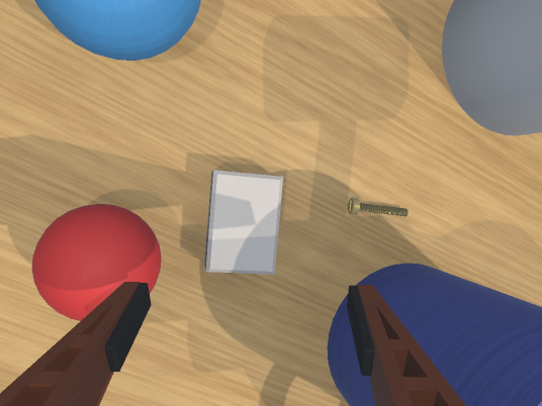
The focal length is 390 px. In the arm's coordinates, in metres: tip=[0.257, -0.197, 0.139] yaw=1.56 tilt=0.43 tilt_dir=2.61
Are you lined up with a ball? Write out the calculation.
Ball: at (93, 258)
Where the gripper would land: (234, 265)
Offset right in the image ≈ -0.047 m
Offset up in the image ≈ 0.008 m
Image right, in the arm's axes = (cos(yaw), sin(yaw)) = (cos(1.56), sin(1.56)) = (0.011, 1.000)
Image up, in the arm's axes = (-sin(yaw), cos(yaw)) = (-1.000, 0.011)
Move = offset right × image right + offset up × image up = -0.047 × (0.011, 1.000) + 0.008 × (-1.000, 0.011) = (-0.009, -0.047) m
Target = tip + move = (0.257, -0.197) + (-0.009, -0.047) = (0.248, -0.244) m
Length of the move = √((-0.009)² + (-0.047)²) = 0.048 m
Lined up (within 0.02 m)? 0.048 ≥ 0.02, so no
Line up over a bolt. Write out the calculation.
Bolt: at (371, 208)
Where the gripper would land: (234, 265)
Offset right in the image ≈ 0.065 m
Offset up in the image ≈ 0.021 m
Image right, in the arm's axes = (cos(yaw), sin(yaw)) = (cos(1.56), sin(1.56)) = (0.011, 1.000)
Image up, in the arm's axes = (-sin(yaw), cos(yaw)) = (-1.000, 0.011)
Move = offset right × image right + offset up × image up = 0.065 × (0.011, 1.000) + 0.021 × (-1.000, 0.011) = (-0.020, 0.065) m
Target = tip + move = (0.257, -0.197) + (-0.020, 0.065) = (0.237, -0.132) m
Length of the move = √((-0.020)² + 0.065²) = 0.068 m
Lined up to begin with (within 0.02 m)? 0.068 ≥ 0.02, so no
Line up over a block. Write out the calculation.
Block: at (243, 222)
Where the gripper would land: (234, 265)
Offset right in the image ≈ 0.004 m
Offset up in the image ≈ 0.017 m
Image right, in the arm's axes = (cos(yaw), sin(yaw)) = (cos(1.56), sin(1.56)) = (0.011, 1.000)
Image up, in the arm's axes = (-sin(yaw), cos(yaw)) = (-1.000, 0.011)
Move = offset right × image right + offset up × image up = 0.004 × (0.011, 1.000) + 0.017 × (-1.000, 0.011) = (-0.017, 0.004) m
Target = tip + move = (0.257, -0.197) + (-0.017, 0.004) = (0.240, -0.193) m
Length of the move = √((-0.017)² + 0.004²) = 0.017 m
Lined up to begin with (within 0.02 m)? 0.017 < 0.02, so yes
